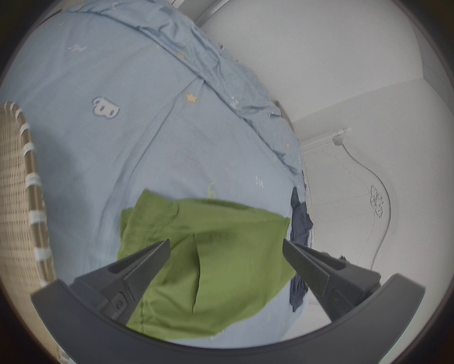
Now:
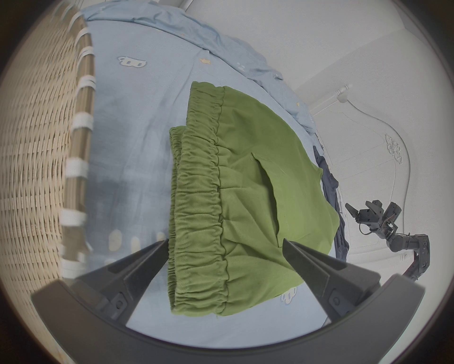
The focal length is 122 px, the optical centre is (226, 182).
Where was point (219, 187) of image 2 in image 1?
hidden
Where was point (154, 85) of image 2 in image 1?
[116, 149]
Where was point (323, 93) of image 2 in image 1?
[320, 131]
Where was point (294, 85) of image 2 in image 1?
[294, 116]
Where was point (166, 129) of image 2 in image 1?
[119, 208]
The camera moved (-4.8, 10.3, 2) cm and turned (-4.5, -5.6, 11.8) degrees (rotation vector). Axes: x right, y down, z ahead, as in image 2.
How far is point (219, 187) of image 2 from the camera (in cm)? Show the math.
In image 1: hidden, so can't triangulate
Depth ≈ 8.6 cm
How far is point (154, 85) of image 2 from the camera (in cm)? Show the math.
In image 1: (116, 149)
Lens distortion: too large to triangulate
Depth ≈ 11.9 cm
